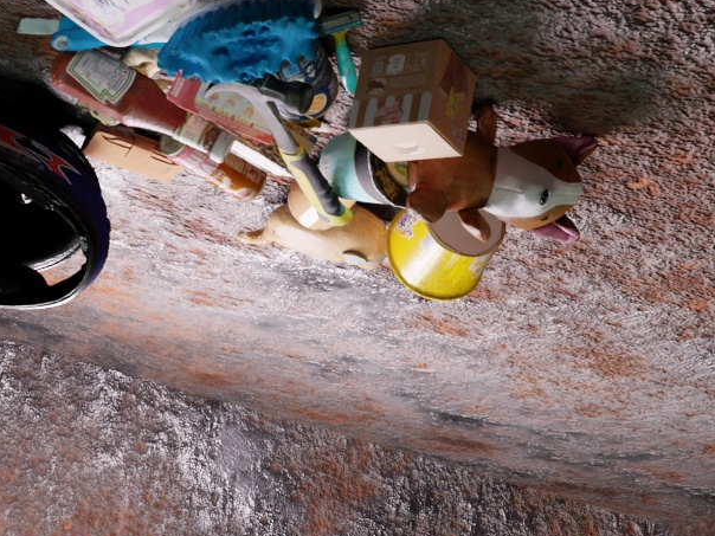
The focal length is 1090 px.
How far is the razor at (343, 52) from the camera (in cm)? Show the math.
Edges: (336, 13), (355, 93)
Real span across the line of sight ≈ 8.3 cm
Apparent span = √((355 − 336)² + (93 − 13)²) = 82 px
Depth = focal length × real span ÷ apparent span = 1090 × 8.3 ÷ 82 = 110.3 cm
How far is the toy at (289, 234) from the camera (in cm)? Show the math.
Edges: (238, 233), (381, 263)
Real span across the line of sight ≈ 20.5 cm
Apparent span = √((381 − 238)² + (263 − 233)²) = 146 px
Depth = focal length × real span ÷ apparent span = 1090 × 20.5 ÷ 146 = 153.0 cm
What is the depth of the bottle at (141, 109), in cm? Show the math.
Edges: (55, 60), (225, 156)
Real span across the line of sight ≈ 20.9 cm
Apparent span = √((225 − 55)² + (156 − 60)²) = 195 px
Depth = focal length × real span ÷ apparent span = 1090 × 20.9 ÷ 195 = 116.8 cm
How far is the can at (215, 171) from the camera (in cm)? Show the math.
Edges: (160, 137), (260, 192)
Real span across the line of sight ≈ 14.6 cm
Apparent span = √((260 − 160)² + (192 − 137)²) = 114 px
Depth = focal length × real span ÷ apparent span = 1090 × 14.6 ÷ 114 = 139.6 cm
